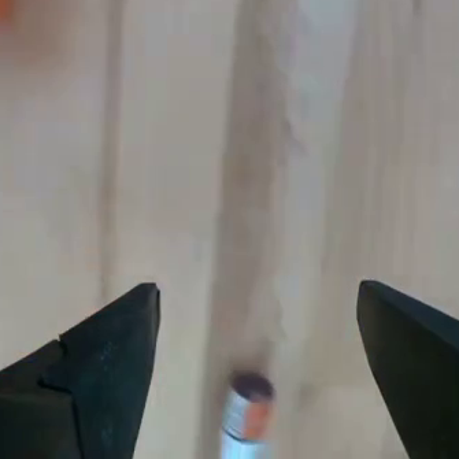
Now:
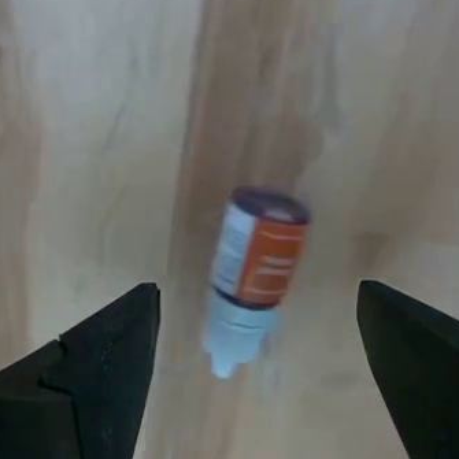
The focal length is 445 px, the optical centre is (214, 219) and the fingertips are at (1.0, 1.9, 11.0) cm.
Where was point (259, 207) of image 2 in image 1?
[247, 393]
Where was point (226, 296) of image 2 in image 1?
[235, 438]
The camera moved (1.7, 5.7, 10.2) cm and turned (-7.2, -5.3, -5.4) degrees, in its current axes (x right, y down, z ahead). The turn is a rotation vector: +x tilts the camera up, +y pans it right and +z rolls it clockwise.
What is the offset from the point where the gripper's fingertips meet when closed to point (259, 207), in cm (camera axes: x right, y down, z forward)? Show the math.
Match in image 1: (247, 393)
Lens distortion: small
Without the rotation = (247, 393) rotated by (7.2, 5.3, 5.4) degrees = (273, 337)
Shift in y = 337 - 207 = 130 px
Pixels from centre = 337 - 219 = 118 px
Depth = (focal length × move down - pixels from centre × move ahead) / shift = (445 × 5.7 - 118 × 10.2) / 130 = (2536.5 - 1203.6) / 130 = 1332.9 / 130 = 10.3 cm
Right of the camera = (x - centre x) × depth / focal length = (259 - 214) × 10.3 / 445 = 1.0 cm
Down from the camera = (y - centre y) × depth / focal length = (207 - 219) × 10.3 / 445 = -0.3 cm
Offset = (right, down, depth) - fingertips = (1.0, -0.3, 10.3) - (1.0, 1.9, 11.0) = (0.0, -2.2, -0.7) cm
Would closing now pinch that exact spot? no
